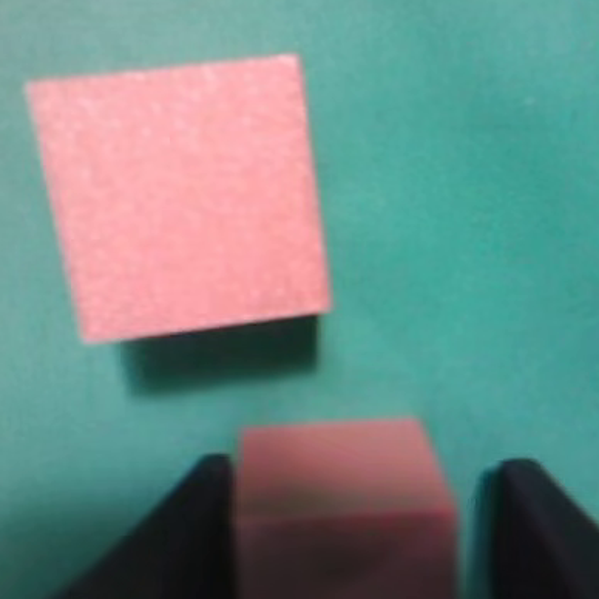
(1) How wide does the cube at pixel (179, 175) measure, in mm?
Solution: 30 mm
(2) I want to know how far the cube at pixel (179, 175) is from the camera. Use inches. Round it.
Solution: 3 in
